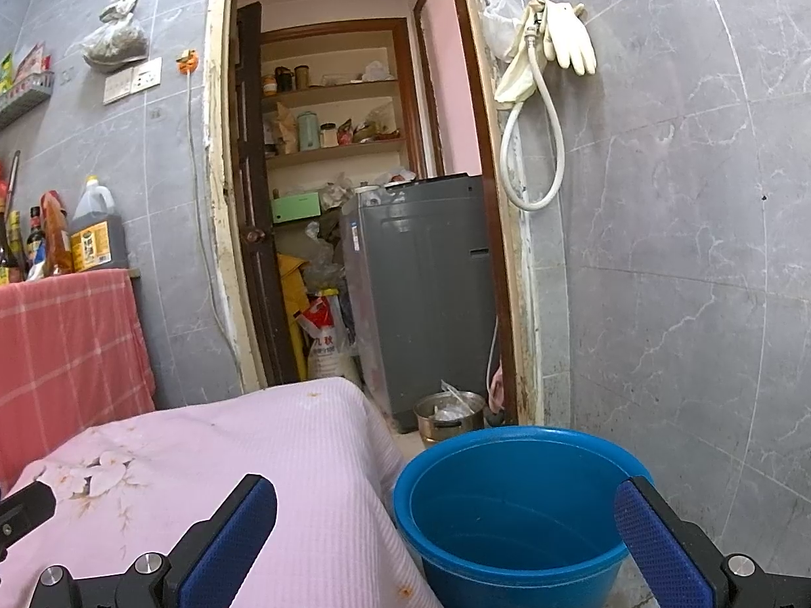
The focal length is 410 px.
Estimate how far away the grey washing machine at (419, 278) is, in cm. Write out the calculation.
Actual span ~ 72.6 cm
Edge pixels: (408, 182), (433, 393)
Span in the image = sqrt((433 - 408)**2 + (393 - 182)**2) = 212 px
Distance = focal length * actual span / span in the image = 410 * 72.6 / 212 = 140.4 cm
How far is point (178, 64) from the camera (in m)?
0.627
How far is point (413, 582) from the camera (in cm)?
28.0
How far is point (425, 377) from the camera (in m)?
1.403
